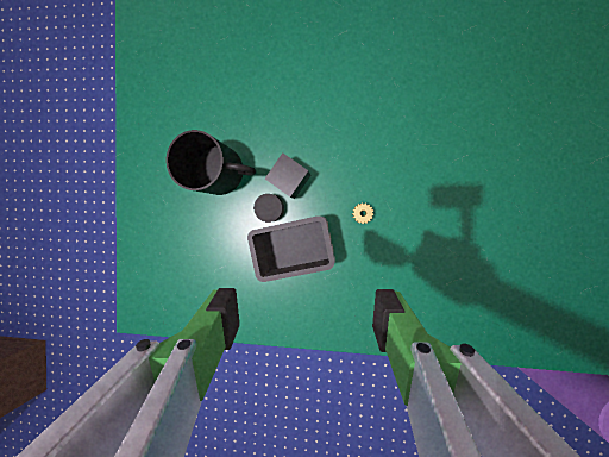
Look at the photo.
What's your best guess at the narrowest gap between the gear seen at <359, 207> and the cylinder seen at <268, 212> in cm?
11.6 cm

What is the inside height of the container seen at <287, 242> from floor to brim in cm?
5.5 cm

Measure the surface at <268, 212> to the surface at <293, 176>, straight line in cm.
7.6 cm

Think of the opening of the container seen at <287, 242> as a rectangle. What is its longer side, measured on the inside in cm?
10.7 cm

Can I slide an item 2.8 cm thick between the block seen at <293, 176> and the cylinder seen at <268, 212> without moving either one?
No

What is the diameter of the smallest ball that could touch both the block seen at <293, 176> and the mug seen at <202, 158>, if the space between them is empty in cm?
1.9 cm

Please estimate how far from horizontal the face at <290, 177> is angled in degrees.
0°

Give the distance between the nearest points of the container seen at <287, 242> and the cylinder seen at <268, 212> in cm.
0.7 cm

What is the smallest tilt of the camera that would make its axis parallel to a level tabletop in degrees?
83°

